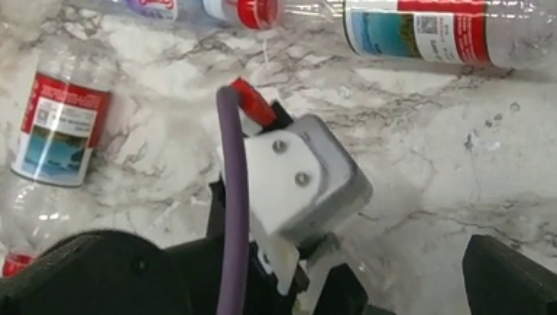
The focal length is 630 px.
Input: Give the 3D distance separating the point at (175, 227) and the point at (116, 55).
Output: 0.177 metres.
Input: What's the camera-distance offset of the point at (116, 55) beyond the point at (281, 65)?
Output: 0.106 metres.
Input: Seen from the camera, which is farther off, the point at (525, 42) or the point at (284, 6)?
Output: The point at (284, 6).
Input: is the point at (313, 200) closer than 0.1 metres to the camera
Output: No.
Input: Is the point at (175, 227) set back farther from the camera than the point at (265, 139)?
Output: Yes.
Input: what's the real distance the point at (525, 42) to the point at (265, 139)
Output: 0.174 metres.
